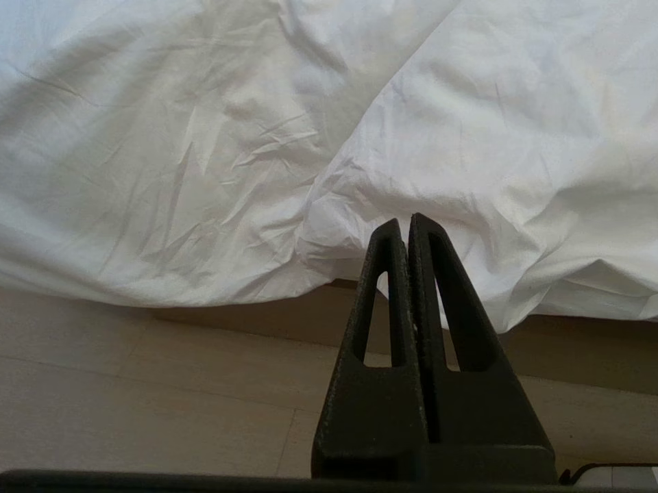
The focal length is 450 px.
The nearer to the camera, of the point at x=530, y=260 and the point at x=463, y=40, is the point at x=530, y=260.
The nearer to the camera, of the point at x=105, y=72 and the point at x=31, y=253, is the point at x=105, y=72.
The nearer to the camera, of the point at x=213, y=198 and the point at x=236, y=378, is the point at x=213, y=198.
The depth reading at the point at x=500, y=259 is 25.0 cm.
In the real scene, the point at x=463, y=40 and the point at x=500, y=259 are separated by 15.5 cm, point to point.
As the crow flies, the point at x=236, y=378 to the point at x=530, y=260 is 67.6 cm.
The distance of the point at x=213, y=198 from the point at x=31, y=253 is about 23.2 cm.
